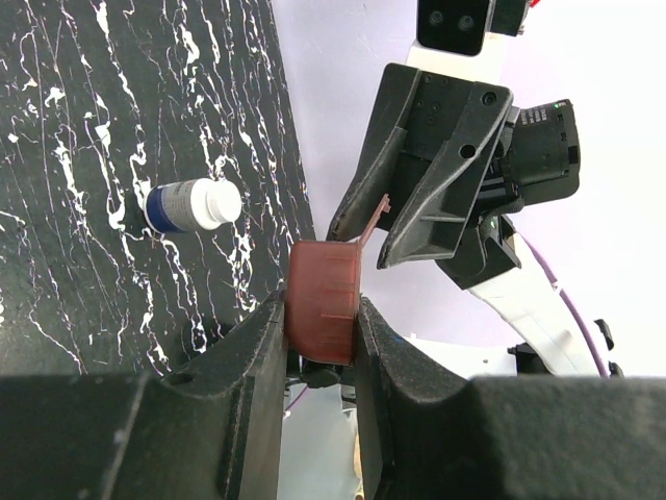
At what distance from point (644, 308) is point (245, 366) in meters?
0.82

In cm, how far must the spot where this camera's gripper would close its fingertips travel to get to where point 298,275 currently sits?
2.6

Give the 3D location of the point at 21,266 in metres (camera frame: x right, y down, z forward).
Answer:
(-0.221, 0.009, 0.293)

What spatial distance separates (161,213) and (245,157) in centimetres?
21.5

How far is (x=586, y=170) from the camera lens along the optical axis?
648 millimetres

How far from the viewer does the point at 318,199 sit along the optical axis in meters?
0.80

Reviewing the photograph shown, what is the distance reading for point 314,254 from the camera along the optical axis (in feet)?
0.42

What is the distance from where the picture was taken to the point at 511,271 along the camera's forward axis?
36.0 cm

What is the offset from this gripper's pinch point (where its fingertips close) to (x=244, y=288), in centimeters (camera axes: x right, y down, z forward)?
(-11.0, 3.0, 41.4)

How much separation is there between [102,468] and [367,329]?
0.08 meters

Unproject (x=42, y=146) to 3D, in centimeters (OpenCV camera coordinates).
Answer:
(-22.0, -8.3, 31.3)

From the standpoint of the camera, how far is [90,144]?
0.35 metres

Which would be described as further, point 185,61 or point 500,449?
point 185,61

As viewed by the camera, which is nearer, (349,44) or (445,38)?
(445,38)

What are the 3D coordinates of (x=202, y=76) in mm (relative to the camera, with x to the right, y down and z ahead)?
(-153, -219, 503)

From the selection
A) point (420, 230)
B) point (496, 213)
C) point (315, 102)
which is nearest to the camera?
point (420, 230)

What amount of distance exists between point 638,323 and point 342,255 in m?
0.79

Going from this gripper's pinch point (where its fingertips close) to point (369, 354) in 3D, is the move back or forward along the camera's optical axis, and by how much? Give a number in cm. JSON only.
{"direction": "back", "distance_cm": 5.9}

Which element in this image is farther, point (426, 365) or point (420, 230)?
point (420, 230)

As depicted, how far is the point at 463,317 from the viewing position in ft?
2.64

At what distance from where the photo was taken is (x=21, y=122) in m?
0.30

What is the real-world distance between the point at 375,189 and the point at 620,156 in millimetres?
605

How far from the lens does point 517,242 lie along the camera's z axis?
0.38 m

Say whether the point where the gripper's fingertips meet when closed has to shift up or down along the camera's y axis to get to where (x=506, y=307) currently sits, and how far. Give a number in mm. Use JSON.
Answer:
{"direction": "down", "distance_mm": 35}

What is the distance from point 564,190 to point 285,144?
490 millimetres

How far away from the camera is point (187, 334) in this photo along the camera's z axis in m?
0.45

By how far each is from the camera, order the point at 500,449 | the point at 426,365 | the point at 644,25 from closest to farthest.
the point at 500,449 < the point at 426,365 < the point at 644,25
